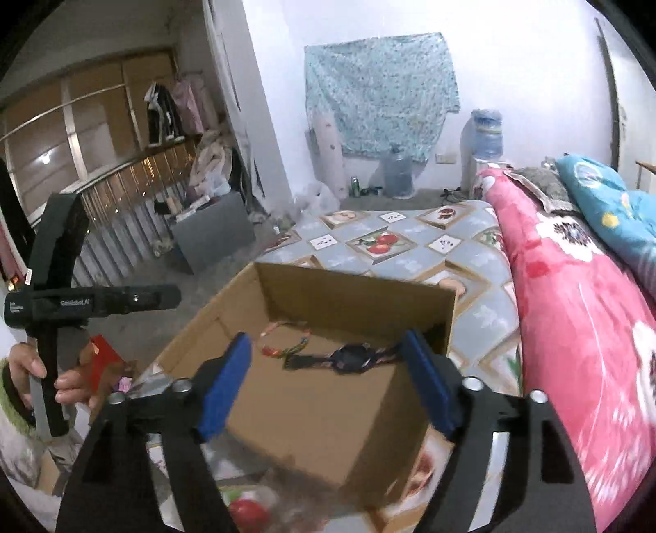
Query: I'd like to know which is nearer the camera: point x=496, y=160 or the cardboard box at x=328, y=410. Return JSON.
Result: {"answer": "cardboard box at x=328, y=410"}
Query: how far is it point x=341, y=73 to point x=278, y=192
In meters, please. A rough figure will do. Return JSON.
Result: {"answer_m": 1.2}
